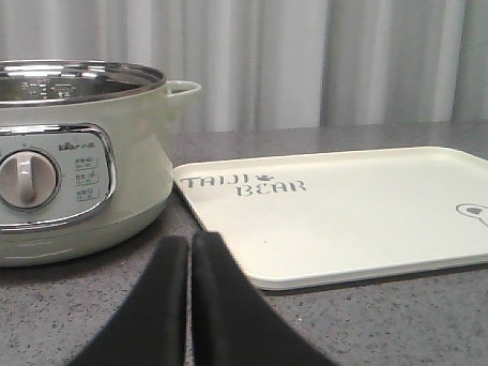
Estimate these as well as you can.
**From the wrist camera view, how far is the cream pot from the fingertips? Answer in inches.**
10.0

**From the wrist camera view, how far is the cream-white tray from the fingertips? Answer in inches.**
15.5

